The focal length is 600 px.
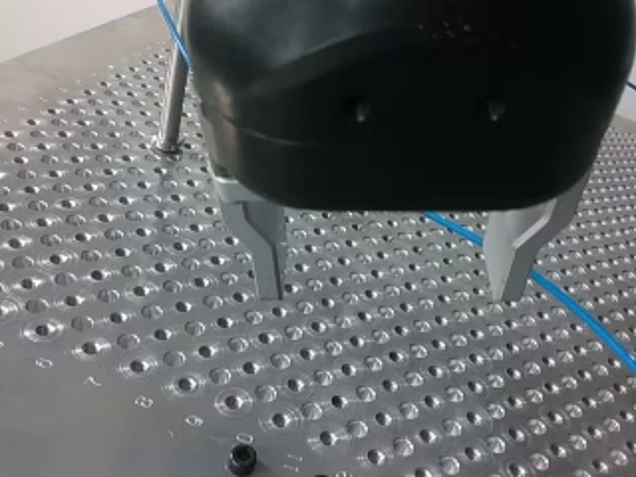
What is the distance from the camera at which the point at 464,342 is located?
1.014 ft

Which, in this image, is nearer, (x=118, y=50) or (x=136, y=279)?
(x=136, y=279)

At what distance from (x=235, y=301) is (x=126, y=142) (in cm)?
14.9

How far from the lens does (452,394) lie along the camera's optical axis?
0.915 feet

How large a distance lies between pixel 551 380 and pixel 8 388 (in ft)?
0.80

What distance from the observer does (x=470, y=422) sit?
0.26 m

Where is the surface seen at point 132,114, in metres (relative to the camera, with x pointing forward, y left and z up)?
(0.410, 0.123, 0.082)

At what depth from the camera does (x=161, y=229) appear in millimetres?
319

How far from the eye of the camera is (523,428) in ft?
0.88

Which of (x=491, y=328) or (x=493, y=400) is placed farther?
(x=491, y=328)

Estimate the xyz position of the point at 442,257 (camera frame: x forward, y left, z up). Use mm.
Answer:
(369, -77, -12)

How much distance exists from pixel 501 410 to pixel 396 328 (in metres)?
0.06

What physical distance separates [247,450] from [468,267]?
0.20 m

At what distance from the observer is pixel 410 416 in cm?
25.9

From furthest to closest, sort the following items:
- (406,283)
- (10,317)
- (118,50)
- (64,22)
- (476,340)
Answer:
(64,22) > (118,50) > (406,283) > (476,340) > (10,317)

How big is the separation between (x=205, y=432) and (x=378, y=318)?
0.11m

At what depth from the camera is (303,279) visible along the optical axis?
1.034 ft

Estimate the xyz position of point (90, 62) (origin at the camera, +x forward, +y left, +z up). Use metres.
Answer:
(0.457, 0.167, 0.129)

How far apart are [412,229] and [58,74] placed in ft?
0.87

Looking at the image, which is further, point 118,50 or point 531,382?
point 118,50

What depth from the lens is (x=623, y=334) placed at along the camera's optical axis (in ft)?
1.17

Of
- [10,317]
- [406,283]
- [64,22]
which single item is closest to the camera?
[10,317]

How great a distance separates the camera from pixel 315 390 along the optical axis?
25.5 cm
